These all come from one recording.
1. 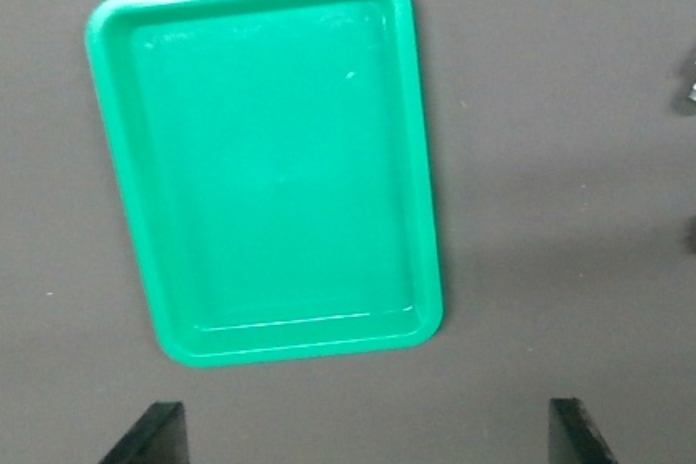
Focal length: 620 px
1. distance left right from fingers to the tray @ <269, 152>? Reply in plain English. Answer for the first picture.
It's 4.5 in left.
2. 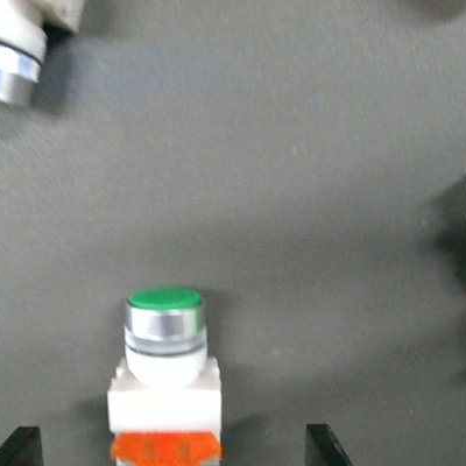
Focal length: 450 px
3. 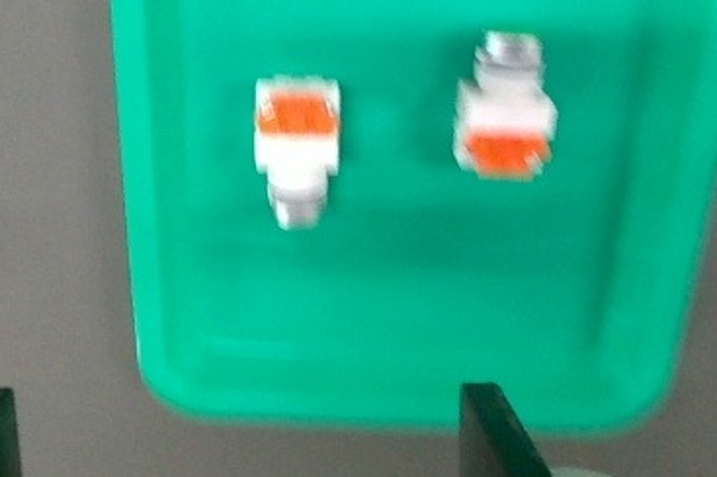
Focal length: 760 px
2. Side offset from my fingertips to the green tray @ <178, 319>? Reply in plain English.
Roughly 1.8 in left for the green tray @ <178, 319>.
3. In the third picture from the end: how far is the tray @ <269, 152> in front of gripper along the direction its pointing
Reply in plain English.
It's 15.5 in.
